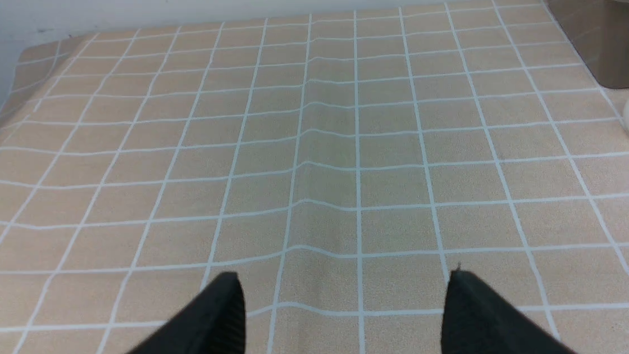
Can you tell how far the point at (615, 158) is from the camera? (in inches)
approx. 13.2 in

Who is nearer to the camera, the point at (60, 223) or the point at (279, 266)?
the point at (279, 266)

Report the depth value at the point at (71, 330). (in inches)
approx. 11.3 in

Give the depth of the point at (579, 3) relative to the camera. (in inches)
approx. 15.6 in

Tell me the distance between the point at (615, 158) and the point at (579, 3). (in inches)
approx. 5.4 in

The point at (239, 319) further away than the point at (305, 204)?
no

I'm wondering how far the point at (239, 319) is from the point at (71, 330). (in inches)
approx. 8.6 in

